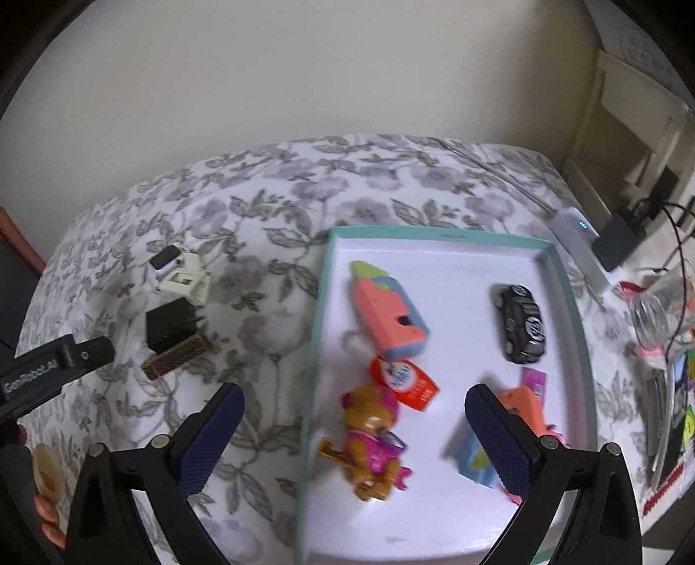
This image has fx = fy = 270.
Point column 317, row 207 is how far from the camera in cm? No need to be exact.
Estimated at 30 cm.
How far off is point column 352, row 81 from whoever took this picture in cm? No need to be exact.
31 cm from the camera.
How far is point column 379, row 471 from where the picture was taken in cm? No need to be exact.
13 cm, roughly.
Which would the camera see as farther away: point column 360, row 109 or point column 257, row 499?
Point column 360, row 109, it's more distant.
